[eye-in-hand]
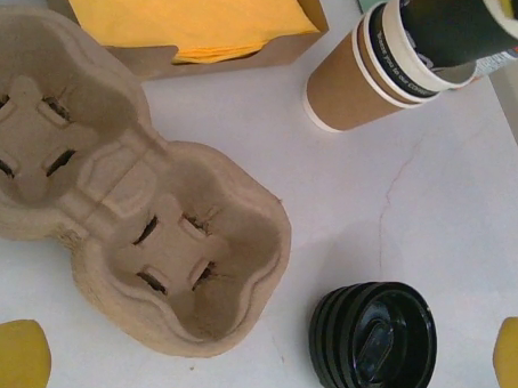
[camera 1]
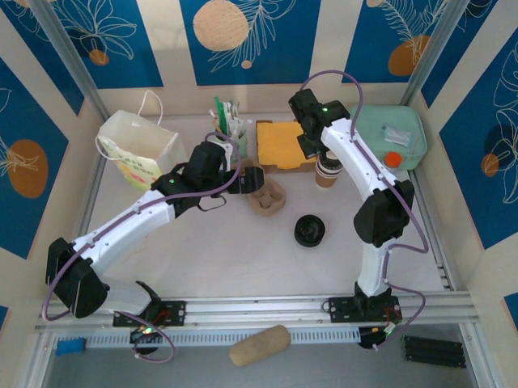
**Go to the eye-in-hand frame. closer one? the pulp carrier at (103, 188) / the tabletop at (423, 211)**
the pulp carrier

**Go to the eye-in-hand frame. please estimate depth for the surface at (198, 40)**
around 0.332 m

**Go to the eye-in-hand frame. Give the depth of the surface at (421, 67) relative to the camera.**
around 0.308 m

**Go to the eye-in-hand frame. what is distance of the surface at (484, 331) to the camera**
around 0.463 m

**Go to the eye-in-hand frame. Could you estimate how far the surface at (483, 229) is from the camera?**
around 0.505 m

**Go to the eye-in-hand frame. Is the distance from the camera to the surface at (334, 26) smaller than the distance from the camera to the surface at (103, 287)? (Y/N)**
N

